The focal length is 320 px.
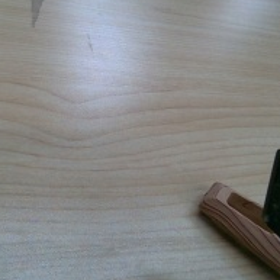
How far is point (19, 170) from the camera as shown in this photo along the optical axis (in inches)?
4.87

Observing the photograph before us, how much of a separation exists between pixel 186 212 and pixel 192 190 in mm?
12

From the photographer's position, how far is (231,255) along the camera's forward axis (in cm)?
13.0

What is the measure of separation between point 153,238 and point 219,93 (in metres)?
0.108

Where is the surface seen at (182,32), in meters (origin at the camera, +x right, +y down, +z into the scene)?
(0.028, -0.075, 0.234)

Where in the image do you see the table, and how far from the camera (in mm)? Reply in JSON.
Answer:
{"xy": [87, 67], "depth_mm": 179}

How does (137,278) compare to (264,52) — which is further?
(264,52)

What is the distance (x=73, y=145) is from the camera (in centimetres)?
14.0

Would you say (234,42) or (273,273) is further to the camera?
(234,42)

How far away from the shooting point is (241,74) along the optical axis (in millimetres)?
220

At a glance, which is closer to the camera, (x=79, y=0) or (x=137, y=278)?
(x=137, y=278)

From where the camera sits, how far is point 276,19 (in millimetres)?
290

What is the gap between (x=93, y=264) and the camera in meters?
0.109

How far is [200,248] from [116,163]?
0.160 feet

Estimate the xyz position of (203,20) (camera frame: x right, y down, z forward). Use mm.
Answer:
(46, -89, 255)

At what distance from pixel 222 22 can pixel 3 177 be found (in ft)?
0.694

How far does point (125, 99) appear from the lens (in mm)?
171

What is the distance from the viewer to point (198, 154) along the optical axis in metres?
0.161
